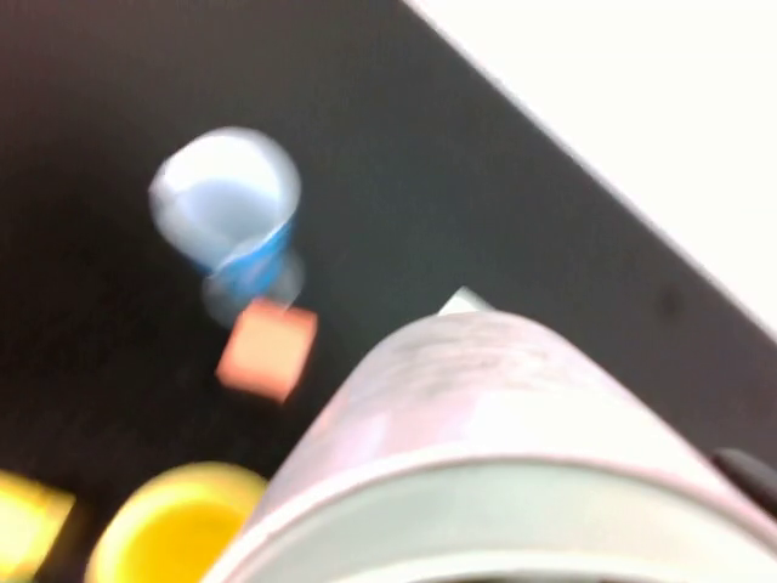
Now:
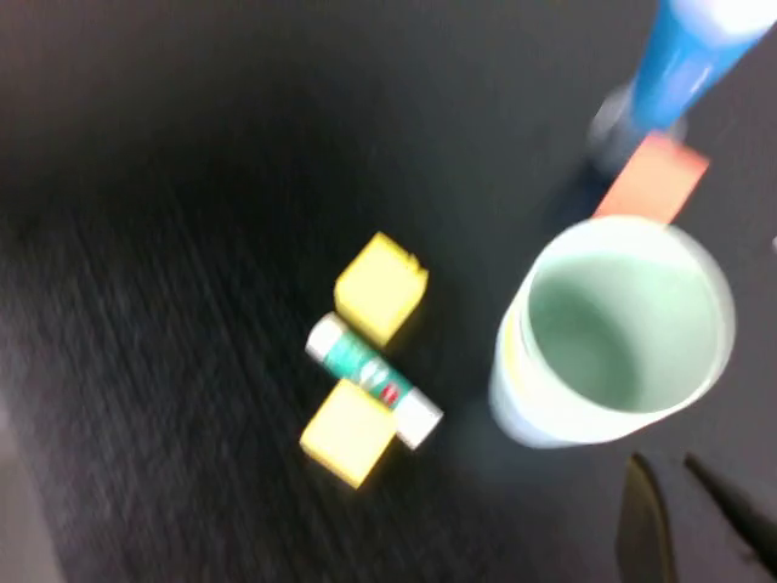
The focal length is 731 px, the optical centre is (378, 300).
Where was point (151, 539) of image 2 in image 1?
out of view
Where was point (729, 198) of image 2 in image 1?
[389, 283]
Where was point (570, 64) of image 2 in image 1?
hidden
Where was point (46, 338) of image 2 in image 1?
out of view
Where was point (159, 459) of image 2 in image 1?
out of view
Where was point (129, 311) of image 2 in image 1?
out of view
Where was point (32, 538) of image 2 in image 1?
out of view
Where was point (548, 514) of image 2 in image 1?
out of view
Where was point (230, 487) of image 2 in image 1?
out of view
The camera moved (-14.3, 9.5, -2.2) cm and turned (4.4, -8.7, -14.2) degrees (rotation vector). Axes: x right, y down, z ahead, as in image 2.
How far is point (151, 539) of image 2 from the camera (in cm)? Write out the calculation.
Match in image 1: out of view, so can't triangulate
Estimated depth ≈ 38.4 cm
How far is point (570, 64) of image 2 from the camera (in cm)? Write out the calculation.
Match in image 1: hidden, so can't triangulate
Estimated depth ≈ 48.2 cm
